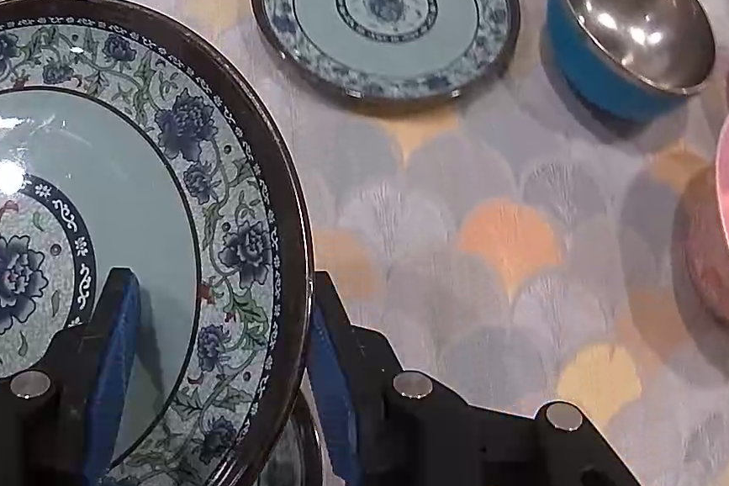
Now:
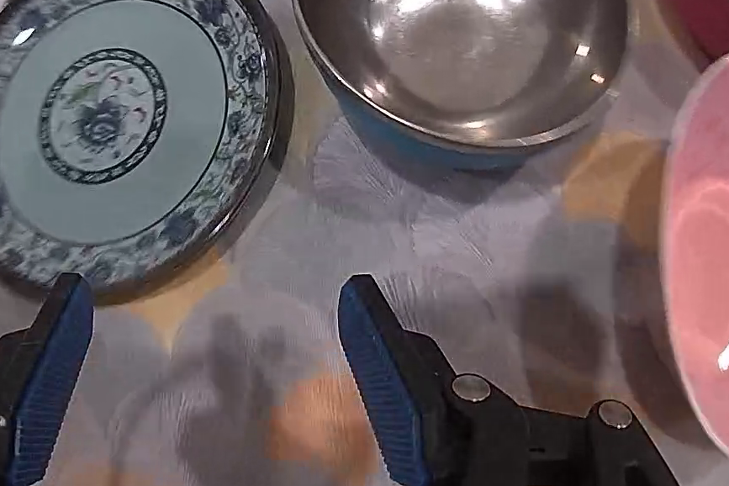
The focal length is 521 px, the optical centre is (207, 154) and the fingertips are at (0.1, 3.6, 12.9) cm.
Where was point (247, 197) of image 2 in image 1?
[478, 86]
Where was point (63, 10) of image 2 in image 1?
out of view
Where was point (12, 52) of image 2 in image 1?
out of view
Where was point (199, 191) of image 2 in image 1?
[453, 68]
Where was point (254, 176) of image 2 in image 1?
[486, 76]
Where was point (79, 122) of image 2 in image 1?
[370, 1]
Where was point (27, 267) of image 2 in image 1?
[314, 69]
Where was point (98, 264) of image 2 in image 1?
[372, 85]
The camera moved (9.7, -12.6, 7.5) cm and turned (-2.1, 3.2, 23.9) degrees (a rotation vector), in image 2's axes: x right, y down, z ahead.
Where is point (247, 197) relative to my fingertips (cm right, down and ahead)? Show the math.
Match in image 1: (478, 86)
Lens distortion: too large to triangulate
Depth ≈ 20.7 cm
Right of the camera = (x − centre x) × depth / focal length = (247 − 207) × 20.7 / 521 = 1.6 cm
Down from the camera = (y − centre y) × depth / focal length = (197 − 154) × 20.7 / 521 = 1.7 cm
From the fingertips = (right, down, depth) − fingertips = (1.6, 1.7, 20.7) − (0.1, 3.6, 12.9) = (1.5, -1.9, 7.8) cm
Between the fingers? no
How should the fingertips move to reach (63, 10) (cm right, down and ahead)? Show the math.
Match in image 1: out of view, so can't triangulate
Depth ≈ 26.1 cm
Right of the camera ≈ -7.6 cm
Down from the camera ≈ -7.6 cm
From the fingertips = (right, down, depth) − fingertips = (-7.6, -7.6, 26.1) − (0.1, 3.6, 12.9) = (-7.7, -11.2, 13.2) cm
Between the fingers? no
